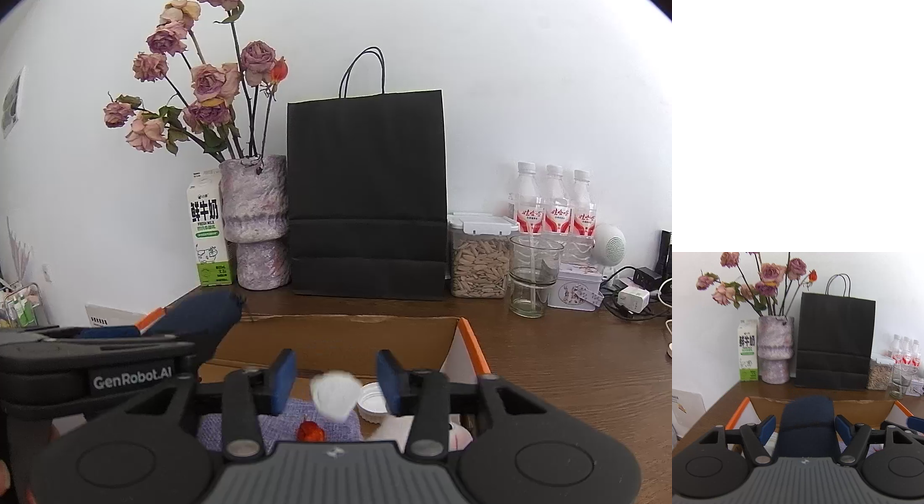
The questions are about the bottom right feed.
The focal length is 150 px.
How far is the open cardboard box at pixel 861,407 from where the picture was taken? Answer in a sentence. -> Measured from the camera, the open cardboard box at pixel 861,407 is 0.281 m away.
Quick check: how far is the surface at 894,385 from the open cardboard box at pixel 861,407? Answer in a sentence. -> The vector from the surface at 894,385 to the open cardboard box at pixel 861,407 has a length of 0.281 m.
the surface at 765,342 or the navy pouch at pixel 808,422 nearer to camera
Answer in a sentence. -> Checking the surface at 765,342 against the navy pouch at pixel 808,422, the one with less depth is the navy pouch at pixel 808,422.
Which one is closer to the lens, the surface at 735,382 or the surface at 881,304, in this image? Answer in a sentence. -> Of the surface at 735,382 and the surface at 881,304, the lower depth value goes to the surface at 881,304.
